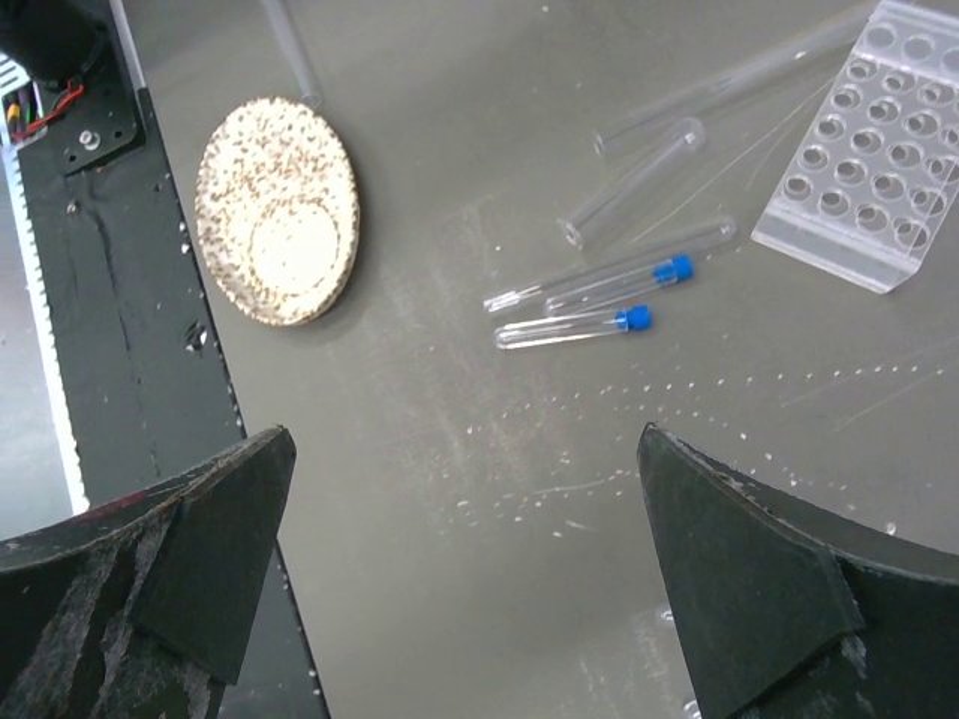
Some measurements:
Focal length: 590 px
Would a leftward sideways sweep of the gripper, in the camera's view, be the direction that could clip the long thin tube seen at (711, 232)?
no
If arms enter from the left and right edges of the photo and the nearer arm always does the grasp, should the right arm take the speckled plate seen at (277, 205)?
no
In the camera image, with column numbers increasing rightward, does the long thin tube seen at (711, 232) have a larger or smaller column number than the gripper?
larger
